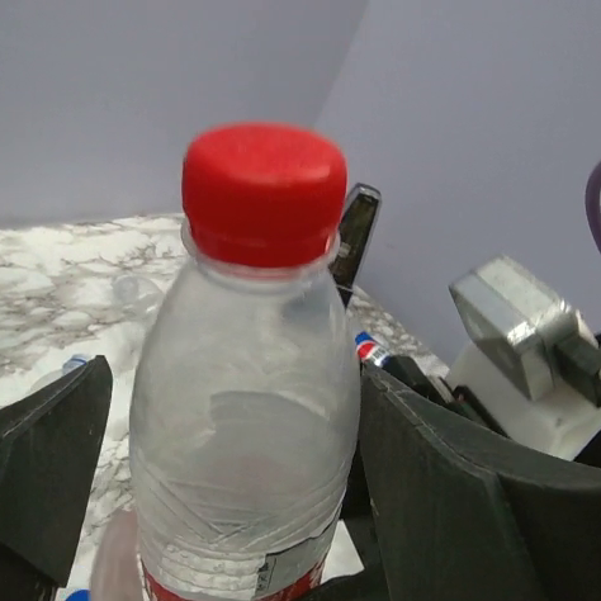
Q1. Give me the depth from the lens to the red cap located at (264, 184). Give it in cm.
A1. 8.0 cm.

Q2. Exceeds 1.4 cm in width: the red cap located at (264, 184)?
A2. Yes.

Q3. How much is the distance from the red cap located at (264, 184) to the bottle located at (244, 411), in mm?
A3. 49 mm.

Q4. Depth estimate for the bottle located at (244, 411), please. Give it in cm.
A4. 10.5 cm.

